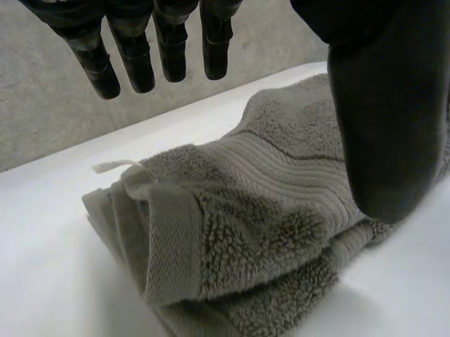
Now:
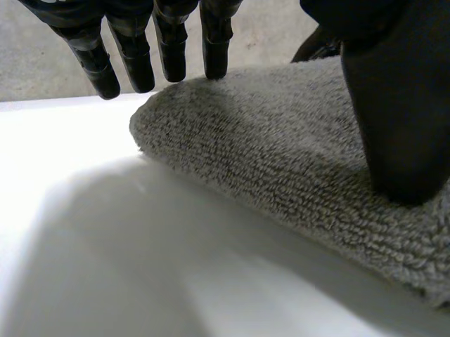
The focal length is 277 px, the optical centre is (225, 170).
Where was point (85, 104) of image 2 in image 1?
[118, 140]
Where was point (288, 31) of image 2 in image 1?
[277, 22]
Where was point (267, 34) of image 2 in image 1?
[259, 30]
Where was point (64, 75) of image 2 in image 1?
[89, 117]
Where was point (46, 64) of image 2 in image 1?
[72, 111]
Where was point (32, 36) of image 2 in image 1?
[54, 89]
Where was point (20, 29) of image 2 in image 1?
[43, 86]
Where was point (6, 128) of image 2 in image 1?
[68, 181]
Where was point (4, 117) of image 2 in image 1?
[57, 171]
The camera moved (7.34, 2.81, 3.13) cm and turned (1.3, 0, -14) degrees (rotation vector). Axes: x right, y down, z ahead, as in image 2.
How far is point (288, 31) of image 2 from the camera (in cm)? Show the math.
In image 1: (277, 22)
Lens distortion: small
With the camera's turn undone = (277, 22) rotated by (-1.3, 0, 14) degrees = (310, 47)
Shift in x = 310 - 288 = 22 px
Pixels from centre = 310 - 225 = 85 px
Depth = (focal length * move right - pixels from centre * move ahead) / shift = (277 * 7.34 - 85 * 3.13) / 22 = (2033.18 - 266.05) / 22 = 1767.13 / 22 = 80.3 cm
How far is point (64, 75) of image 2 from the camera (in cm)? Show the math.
In image 1: (89, 117)
Lens distortion: small
With the camera's turn undone = (89, 117) rotated by (-1.3, 0, 14) degrees = (106, 92)
Shift in x = 106 - 64 = 42 px
Pixels from centre = 106 - 225 = -119 px
Depth = (focal length * move right - pixels from centre * move ahead) / shift = (277 * 7.34 - (-119) * 3.13) / 42 = (2033.18 - (-372.47)) / 42 = 2405.65 / 42 = 57.3 cm
